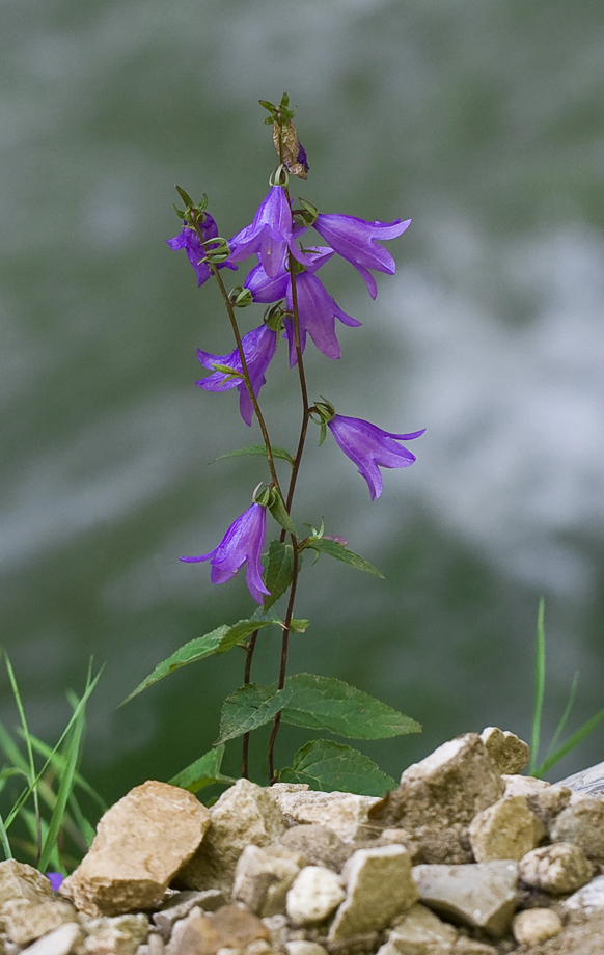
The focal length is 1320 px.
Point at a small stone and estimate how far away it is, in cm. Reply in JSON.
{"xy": [234, 835], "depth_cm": 34.5}
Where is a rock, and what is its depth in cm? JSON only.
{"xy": [137, 850], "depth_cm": 33.5}
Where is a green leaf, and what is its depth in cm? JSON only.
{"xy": [341, 709], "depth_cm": 44.6}
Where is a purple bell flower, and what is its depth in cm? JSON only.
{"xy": [240, 551], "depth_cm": 43.8}
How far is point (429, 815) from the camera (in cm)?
33.9
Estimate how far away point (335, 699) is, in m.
0.448
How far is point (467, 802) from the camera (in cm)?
34.1
